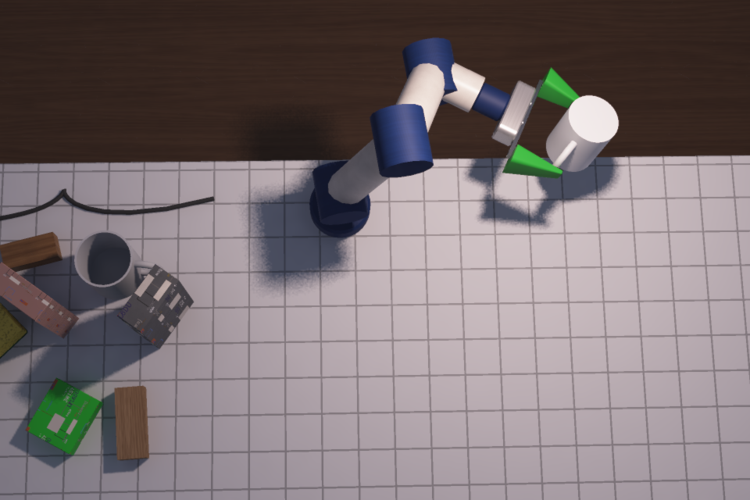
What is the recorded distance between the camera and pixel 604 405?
1.761 m

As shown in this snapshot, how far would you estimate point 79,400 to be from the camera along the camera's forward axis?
5.609 feet

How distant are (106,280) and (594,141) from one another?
736 mm

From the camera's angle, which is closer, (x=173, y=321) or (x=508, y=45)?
(x=173, y=321)

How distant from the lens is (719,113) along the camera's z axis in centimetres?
257.6

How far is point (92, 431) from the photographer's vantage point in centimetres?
173.0

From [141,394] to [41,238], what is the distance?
0.902 feet

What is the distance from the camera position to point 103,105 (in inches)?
99.90

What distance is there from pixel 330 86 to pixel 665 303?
1027 mm

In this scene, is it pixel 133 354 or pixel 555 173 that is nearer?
pixel 555 173

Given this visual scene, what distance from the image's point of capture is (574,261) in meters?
1.805

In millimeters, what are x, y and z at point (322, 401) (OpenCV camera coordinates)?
(-77, 222, 1749)

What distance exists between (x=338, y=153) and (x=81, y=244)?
93.5cm

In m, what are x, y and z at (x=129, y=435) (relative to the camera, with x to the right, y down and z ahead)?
(-0.350, 0.264, 1.703)

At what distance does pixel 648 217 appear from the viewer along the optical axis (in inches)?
71.77

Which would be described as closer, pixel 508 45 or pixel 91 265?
pixel 91 265

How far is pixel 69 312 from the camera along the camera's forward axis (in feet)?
5.585
